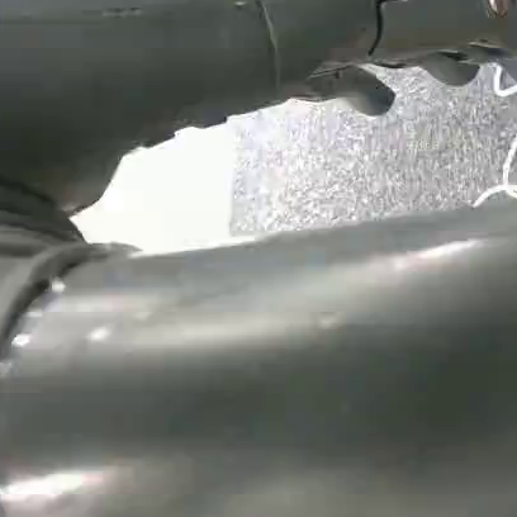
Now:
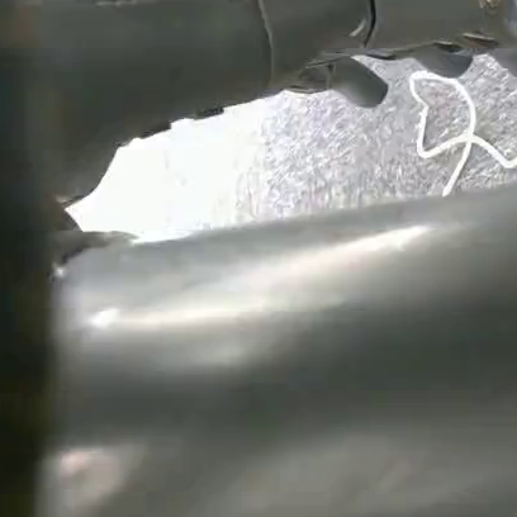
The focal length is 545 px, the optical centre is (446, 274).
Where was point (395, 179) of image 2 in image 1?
[469, 117]
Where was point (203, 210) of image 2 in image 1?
[277, 141]
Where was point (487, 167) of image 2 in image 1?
out of view
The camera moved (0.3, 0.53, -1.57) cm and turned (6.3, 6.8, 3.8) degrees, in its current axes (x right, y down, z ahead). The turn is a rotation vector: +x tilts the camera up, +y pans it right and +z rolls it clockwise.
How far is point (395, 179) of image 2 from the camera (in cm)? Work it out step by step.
Same point in image 1: (469, 117)
Lens distortion: small
With the camera's turn undone = (469, 117) rotated by (-6.3, -6.8, -3.8) degrees = (396, 181)
Shift in y = 181 − 179 = 2 px, too small to triangulate
Depth by eye ≈ 88.5 cm
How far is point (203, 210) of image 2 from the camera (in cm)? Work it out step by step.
Same point in image 1: (277, 141)
Lens distortion: small
With the camera's turn undone = (277, 141) rotated by (-6.3, -6.8, -3.8) degrees = (200, 212)
Shift in x = 200 − 203 = -3 px, too small to triangulate
Depth by eye ≈ 127.5 cm
